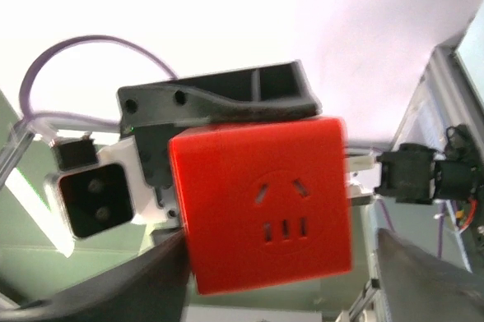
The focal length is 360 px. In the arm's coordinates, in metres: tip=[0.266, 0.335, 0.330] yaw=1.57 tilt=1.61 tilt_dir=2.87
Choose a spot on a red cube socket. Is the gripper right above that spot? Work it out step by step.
Red cube socket: pixel (258, 172)
Where the gripper would land: right of the picture
Offset right in the picture ≈ 0.038 m (as if seen from straight overhead; perspective puts the point's pixel left of the landing spot)
Offset up in the picture ≈ -0.015 m
Picture right, in the arm's axes = (cos(yaw), sin(yaw)) = (cos(1.57), sin(1.57)) = (0.001, 1.000)
Picture up, in the arm's axes = (-sin(yaw), cos(yaw)) = (-1.000, 0.001)
Move = offset right · picture right + offset up · picture up = 0.038 · (0.001, 1.000) + (-0.015) · (-1.000, 0.001) = (0.015, 0.038) m
Target = tip + move = (0.266, 0.335) + (0.015, 0.038) = (0.281, 0.373) m
Distance to move = √(0.015² + 0.038²) = 0.041 m
Lined up (within 0.02 m)? 0.041 ≥ 0.02, so no
